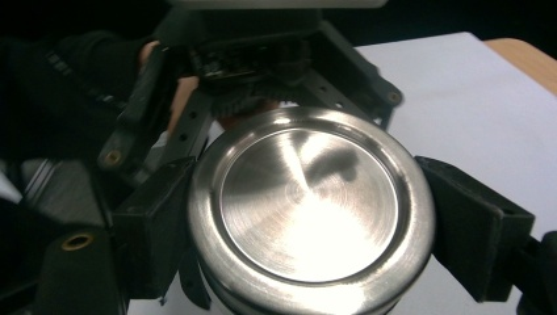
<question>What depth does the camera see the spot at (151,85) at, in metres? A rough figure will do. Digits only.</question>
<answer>0.11</answer>
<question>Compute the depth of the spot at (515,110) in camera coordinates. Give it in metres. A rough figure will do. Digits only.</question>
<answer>0.35</answer>
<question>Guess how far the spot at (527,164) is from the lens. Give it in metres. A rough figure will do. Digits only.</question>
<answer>0.29</answer>
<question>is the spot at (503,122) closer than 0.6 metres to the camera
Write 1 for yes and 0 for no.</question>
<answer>1</answer>
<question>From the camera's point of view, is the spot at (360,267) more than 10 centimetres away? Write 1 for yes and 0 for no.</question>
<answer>0</answer>
